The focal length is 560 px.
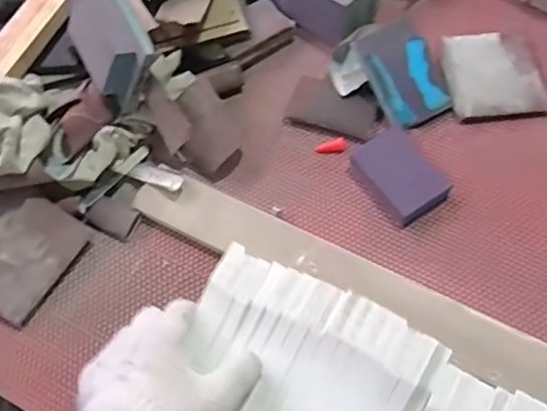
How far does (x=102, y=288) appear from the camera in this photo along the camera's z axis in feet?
2.016

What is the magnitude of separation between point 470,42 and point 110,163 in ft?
1.516

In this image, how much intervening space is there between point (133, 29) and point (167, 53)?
93 mm

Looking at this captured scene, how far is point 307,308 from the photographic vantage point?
0.435 m

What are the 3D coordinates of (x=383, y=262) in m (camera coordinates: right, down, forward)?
(0.122, 0.063, 0.619)

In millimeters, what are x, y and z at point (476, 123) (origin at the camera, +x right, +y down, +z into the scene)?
(240, -97, 662)

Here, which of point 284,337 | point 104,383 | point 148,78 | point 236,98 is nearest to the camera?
point 104,383

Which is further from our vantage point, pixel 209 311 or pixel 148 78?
pixel 148 78

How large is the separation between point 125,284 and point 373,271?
0.270 m

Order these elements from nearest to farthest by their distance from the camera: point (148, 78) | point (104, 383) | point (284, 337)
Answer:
point (104, 383)
point (284, 337)
point (148, 78)

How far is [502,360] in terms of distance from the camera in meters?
0.523

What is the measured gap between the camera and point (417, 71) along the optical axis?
0.654 metres

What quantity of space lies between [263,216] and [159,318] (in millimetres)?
207

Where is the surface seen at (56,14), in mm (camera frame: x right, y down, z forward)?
(-250, -220, 644)

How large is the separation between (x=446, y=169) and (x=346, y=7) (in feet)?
0.759

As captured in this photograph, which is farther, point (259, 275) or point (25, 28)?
point (25, 28)

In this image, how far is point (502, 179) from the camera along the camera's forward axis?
628 millimetres

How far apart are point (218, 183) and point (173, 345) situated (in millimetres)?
282

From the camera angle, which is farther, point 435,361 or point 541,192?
point 541,192

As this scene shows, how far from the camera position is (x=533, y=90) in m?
0.657

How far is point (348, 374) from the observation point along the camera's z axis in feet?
1.364

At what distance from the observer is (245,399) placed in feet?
1.400

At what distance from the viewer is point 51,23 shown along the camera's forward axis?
643mm
